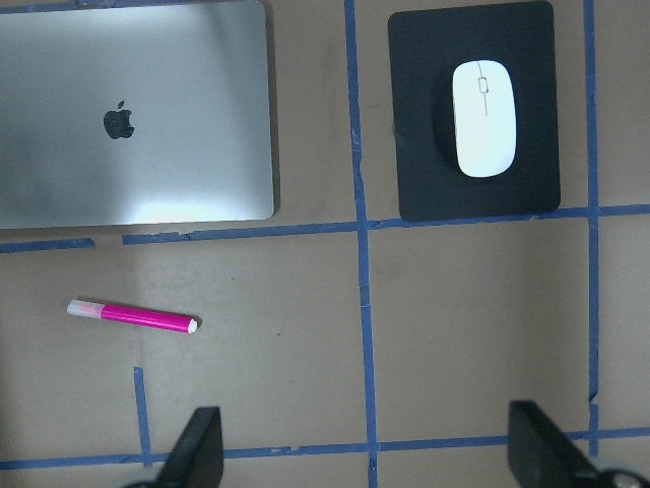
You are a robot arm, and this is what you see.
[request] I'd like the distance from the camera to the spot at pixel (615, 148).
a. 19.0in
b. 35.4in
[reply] a. 19.0in
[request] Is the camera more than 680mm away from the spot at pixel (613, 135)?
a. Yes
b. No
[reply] b. No
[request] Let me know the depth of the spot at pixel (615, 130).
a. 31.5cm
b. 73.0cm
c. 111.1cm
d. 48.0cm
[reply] d. 48.0cm
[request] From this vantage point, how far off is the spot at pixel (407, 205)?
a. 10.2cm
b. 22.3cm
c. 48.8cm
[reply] c. 48.8cm
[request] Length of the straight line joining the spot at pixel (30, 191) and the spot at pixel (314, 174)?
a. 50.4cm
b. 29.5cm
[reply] b. 29.5cm
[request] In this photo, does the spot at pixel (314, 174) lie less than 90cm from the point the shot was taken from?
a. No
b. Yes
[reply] b. Yes
